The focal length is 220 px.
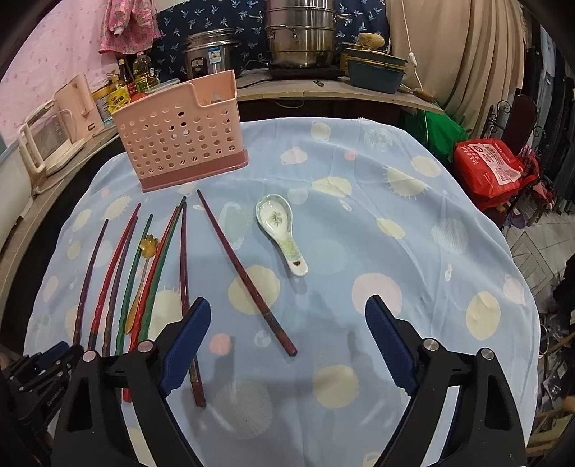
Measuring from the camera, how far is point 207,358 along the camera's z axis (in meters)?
0.153

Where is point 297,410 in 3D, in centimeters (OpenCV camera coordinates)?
(0.6, 12.1, 12.6)

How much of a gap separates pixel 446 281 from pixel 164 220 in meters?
0.326

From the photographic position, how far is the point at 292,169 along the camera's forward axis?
0.997 feet

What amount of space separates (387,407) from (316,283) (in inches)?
4.83

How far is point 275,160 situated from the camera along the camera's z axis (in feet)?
1.055

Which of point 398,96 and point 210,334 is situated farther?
point 398,96

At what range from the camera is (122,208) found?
28.1cm

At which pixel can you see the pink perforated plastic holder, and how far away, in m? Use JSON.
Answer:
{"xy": [180, 144], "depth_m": 0.263}

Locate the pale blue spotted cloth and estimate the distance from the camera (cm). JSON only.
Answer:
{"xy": [413, 252], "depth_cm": 19.1}

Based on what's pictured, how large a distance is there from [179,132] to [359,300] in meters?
0.296

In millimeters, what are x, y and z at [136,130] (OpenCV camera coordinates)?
(-216, -157, 230)

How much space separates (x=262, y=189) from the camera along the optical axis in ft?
0.872

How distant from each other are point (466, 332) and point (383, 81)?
73.8cm

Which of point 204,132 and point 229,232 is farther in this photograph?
point 204,132

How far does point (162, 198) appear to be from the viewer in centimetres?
28.4

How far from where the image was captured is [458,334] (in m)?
0.140

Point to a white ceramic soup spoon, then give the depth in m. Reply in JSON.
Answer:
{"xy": [284, 230], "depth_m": 0.225}

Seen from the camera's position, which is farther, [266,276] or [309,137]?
[309,137]

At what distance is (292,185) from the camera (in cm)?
26.6
